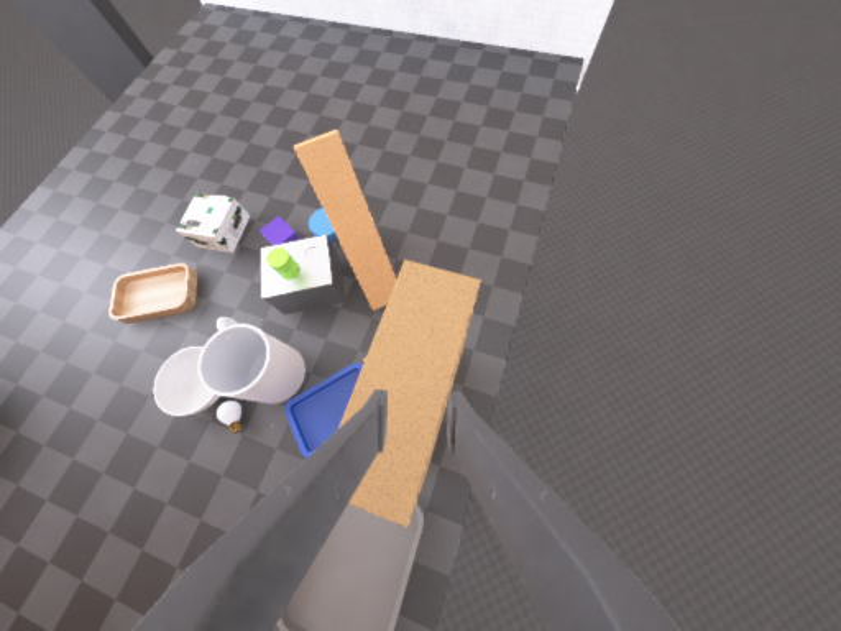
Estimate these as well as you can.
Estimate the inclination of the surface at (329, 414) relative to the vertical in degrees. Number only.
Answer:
90
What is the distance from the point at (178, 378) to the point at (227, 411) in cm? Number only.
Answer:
10
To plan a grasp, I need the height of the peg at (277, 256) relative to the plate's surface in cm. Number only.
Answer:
3
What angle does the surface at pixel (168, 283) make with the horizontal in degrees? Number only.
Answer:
1
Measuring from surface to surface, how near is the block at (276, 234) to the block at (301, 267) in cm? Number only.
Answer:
3
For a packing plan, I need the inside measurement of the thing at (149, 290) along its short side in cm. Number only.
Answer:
7
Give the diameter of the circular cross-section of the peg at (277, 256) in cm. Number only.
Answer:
3
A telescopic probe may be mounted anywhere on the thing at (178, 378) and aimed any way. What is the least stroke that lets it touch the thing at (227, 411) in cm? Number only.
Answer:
1
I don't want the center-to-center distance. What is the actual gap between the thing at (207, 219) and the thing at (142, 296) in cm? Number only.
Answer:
4
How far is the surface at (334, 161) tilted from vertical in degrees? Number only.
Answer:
31
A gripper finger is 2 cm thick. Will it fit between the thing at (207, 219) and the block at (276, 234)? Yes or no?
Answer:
Yes
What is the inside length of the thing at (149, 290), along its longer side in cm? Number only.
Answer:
10
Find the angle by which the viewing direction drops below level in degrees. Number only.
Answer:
70
